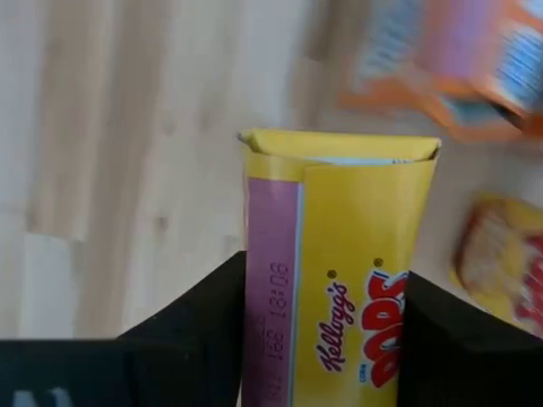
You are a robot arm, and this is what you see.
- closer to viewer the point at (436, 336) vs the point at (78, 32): point at (436, 336)
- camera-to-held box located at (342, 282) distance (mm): 70
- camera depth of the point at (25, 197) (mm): 276
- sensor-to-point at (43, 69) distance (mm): 254
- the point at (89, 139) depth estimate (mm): 270
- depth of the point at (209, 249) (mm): 302
